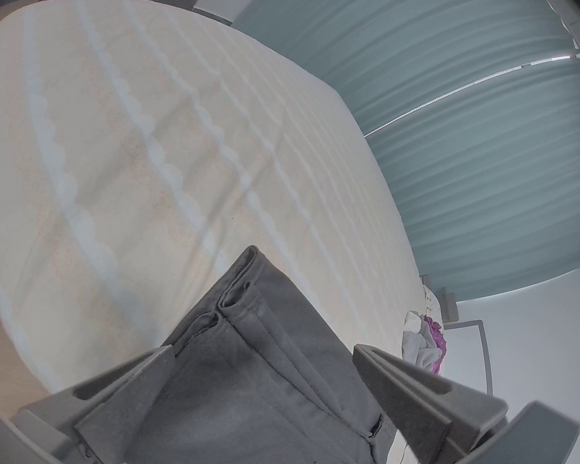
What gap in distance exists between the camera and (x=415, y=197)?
4.691 feet

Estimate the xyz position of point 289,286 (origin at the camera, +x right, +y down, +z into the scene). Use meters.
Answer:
(0.000, 0.056, 0.202)

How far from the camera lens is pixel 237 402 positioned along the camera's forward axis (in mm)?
115

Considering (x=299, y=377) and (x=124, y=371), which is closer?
(x=124, y=371)

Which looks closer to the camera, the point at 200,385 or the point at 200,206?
the point at 200,385

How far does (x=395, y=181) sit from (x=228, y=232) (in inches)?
63.12

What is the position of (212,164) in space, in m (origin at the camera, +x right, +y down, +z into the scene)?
(-0.074, -0.067, 0.180)

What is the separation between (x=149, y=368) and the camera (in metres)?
0.057

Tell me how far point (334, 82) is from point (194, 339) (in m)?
1.779

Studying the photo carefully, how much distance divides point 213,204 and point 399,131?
158.9cm

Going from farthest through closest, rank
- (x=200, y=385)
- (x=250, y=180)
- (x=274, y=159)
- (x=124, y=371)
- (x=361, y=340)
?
1. (x=361, y=340)
2. (x=274, y=159)
3. (x=250, y=180)
4. (x=200, y=385)
5. (x=124, y=371)

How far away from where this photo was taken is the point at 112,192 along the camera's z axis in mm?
103

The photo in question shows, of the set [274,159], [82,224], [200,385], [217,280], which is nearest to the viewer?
[82,224]

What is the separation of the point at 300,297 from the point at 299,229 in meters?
0.090

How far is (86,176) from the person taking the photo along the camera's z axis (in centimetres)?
9.0

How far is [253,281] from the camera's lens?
0.170 metres

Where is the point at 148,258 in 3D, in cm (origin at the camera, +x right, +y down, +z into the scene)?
(-9.5, 1.6, 11.2)

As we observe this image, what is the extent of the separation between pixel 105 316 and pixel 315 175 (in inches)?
13.72

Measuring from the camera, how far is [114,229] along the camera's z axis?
0.099m

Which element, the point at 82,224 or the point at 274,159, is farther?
the point at 274,159

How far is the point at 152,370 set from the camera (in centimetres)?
5.9

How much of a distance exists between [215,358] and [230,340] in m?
0.019

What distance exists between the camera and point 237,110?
24.3 centimetres
